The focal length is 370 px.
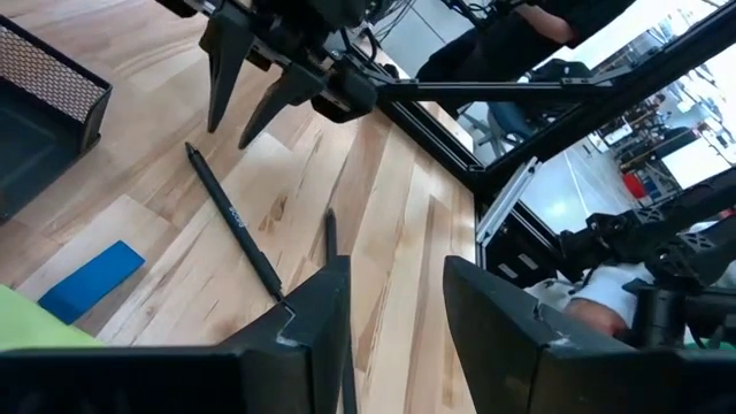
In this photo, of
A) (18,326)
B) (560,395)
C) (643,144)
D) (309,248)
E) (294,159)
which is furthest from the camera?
(643,144)

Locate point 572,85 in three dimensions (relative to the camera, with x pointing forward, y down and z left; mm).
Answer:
(478, -161, -261)

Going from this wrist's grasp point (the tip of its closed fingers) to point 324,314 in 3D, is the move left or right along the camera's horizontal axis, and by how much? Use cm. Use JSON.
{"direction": "left", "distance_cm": 1.9}

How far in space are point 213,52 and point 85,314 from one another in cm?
19.2

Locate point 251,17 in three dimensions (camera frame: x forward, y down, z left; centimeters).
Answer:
(26.8, -13.9, 8.6)

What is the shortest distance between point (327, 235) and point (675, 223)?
55.7 centimetres

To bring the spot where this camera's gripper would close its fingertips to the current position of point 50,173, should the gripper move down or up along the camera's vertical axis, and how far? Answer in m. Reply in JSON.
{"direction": "up", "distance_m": 0.041}

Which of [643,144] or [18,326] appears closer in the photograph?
[18,326]

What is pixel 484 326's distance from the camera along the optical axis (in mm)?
78

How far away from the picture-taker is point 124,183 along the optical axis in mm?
251

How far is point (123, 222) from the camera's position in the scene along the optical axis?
237 mm

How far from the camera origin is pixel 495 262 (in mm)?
686

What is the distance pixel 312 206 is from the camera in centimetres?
35.6

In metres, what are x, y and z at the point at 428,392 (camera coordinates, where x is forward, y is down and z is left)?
(0.328, 0.162, -0.051)

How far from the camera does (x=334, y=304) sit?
0.075 meters

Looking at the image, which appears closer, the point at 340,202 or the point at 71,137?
the point at 71,137

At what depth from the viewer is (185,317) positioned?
0.231 metres

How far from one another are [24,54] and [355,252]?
0.272 meters

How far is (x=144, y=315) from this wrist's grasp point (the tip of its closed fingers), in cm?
18.4

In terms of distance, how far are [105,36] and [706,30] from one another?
0.589 meters

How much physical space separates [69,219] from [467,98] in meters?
0.459

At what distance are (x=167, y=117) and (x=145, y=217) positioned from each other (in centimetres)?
9.6

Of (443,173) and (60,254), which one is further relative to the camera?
(443,173)

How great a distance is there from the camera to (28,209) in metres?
0.208

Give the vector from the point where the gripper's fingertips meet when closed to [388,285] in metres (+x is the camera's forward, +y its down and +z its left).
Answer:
(0.258, 0.055, -0.007)

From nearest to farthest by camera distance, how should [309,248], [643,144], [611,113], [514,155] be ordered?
[309,248], [611,113], [514,155], [643,144]

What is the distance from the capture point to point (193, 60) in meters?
0.353
